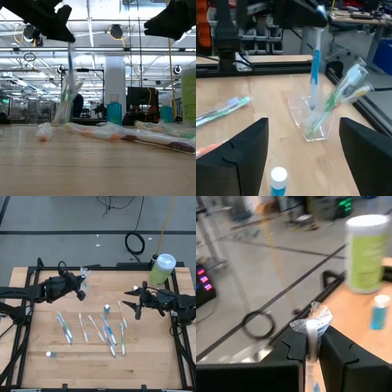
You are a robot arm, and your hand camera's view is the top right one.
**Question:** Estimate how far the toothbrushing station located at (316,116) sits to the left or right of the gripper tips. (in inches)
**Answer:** Right by 2.2 in.

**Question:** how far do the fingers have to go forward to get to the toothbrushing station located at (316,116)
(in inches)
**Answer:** 10.7 in.

